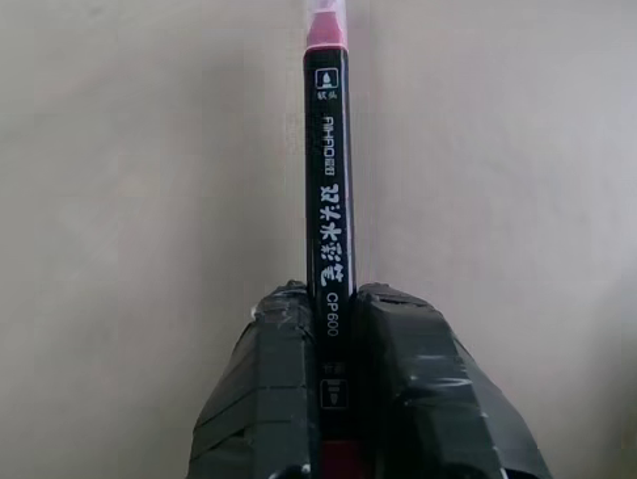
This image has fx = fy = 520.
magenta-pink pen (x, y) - (328, 181)
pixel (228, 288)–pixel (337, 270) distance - 3.2 cm
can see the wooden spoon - N
